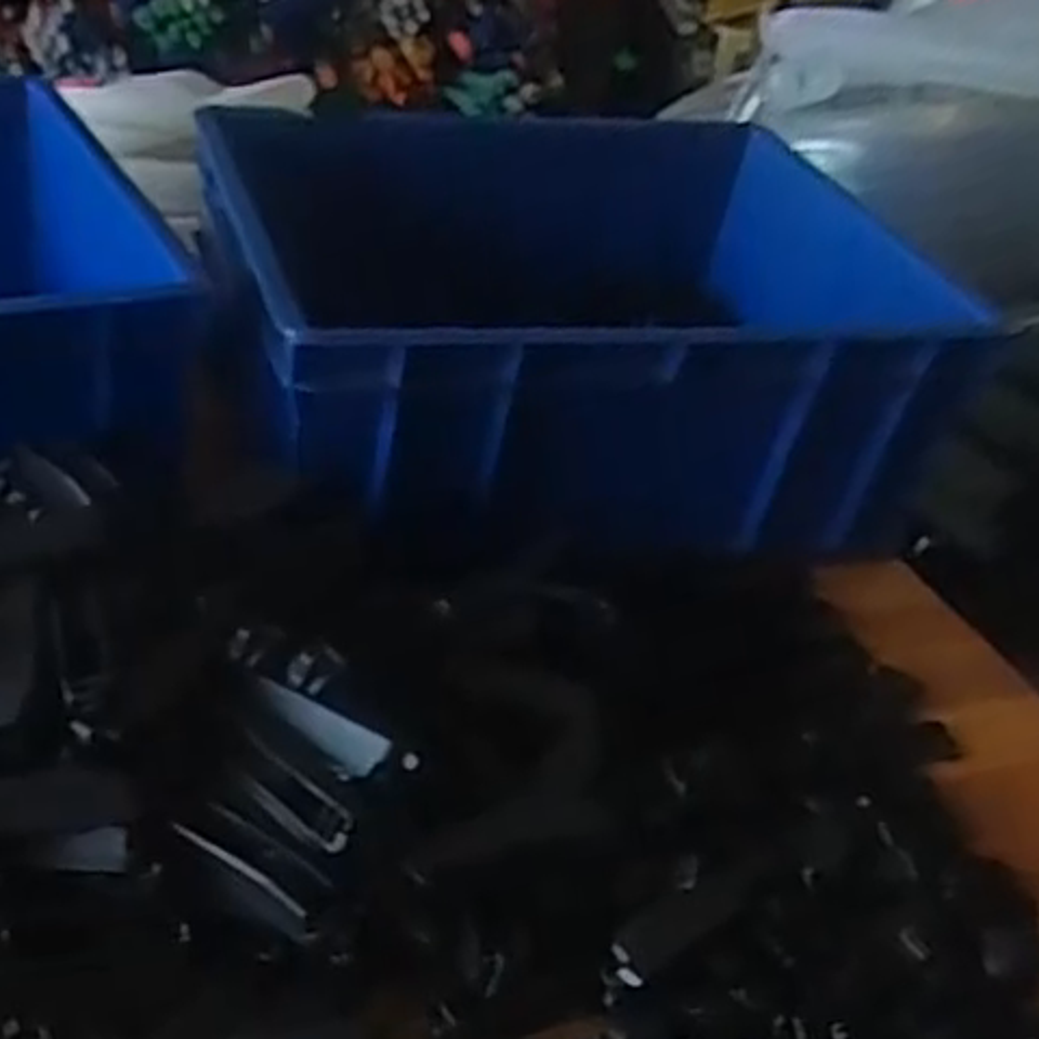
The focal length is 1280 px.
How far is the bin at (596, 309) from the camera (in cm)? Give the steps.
Endpoints: (257, 314), (1000, 350)
Real size ≈ 38.0 cm
Apparent size = √((1000 − 257)² + (350 − 314)²) = 744 px
Depth = focal length × real size ÷ apparent size = 1280 × 38.0 ÷ 744 = 65.4 cm
